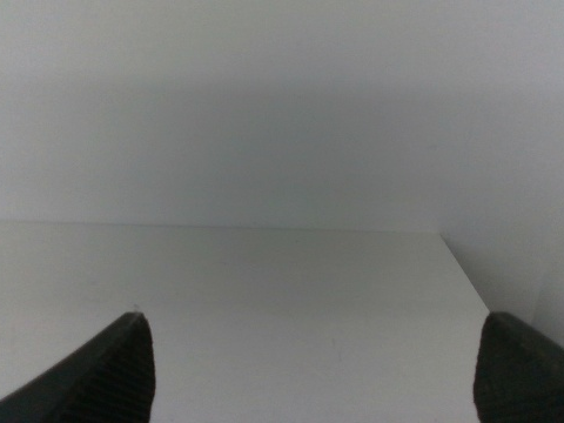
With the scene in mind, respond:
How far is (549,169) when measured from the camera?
646 mm

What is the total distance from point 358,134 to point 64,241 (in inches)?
14.21

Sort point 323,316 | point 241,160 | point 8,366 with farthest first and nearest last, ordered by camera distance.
point 241,160
point 323,316
point 8,366

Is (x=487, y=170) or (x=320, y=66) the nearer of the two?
(x=320, y=66)

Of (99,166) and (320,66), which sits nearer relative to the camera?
(320,66)

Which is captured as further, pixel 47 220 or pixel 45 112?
pixel 47 220

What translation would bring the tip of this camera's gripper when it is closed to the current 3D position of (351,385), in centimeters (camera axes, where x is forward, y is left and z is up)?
(29.4, -4.6, -10.4)

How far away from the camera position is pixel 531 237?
0.681m

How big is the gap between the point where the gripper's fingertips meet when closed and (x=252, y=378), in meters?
0.311

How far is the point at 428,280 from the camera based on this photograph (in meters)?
0.569

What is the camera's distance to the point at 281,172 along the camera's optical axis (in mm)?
649

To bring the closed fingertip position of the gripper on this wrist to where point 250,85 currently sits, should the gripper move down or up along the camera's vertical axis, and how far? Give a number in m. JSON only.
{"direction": "up", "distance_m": 0.175}

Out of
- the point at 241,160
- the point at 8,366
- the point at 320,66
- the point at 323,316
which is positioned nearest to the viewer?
the point at 8,366

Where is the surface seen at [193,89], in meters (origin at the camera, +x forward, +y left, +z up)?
(0.610, 0.101, 0.139)

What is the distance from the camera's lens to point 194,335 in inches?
18.02

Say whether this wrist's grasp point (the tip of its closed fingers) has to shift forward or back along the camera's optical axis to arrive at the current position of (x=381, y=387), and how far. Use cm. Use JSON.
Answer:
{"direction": "forward", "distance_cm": 29.5}

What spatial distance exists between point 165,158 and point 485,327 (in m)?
0.566

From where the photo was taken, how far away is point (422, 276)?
0.577m

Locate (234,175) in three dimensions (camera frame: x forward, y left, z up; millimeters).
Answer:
(652, 58, 44)

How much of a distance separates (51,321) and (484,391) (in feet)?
1.415

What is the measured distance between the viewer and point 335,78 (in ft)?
1.980

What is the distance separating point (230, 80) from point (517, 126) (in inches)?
13.36

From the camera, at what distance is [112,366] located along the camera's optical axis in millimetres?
95

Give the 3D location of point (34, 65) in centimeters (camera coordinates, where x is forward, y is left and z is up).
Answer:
(59.9, 27.6, 16.3)

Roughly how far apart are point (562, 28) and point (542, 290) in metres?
0.327

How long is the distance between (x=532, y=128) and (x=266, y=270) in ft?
1.169

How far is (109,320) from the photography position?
1.564 feet
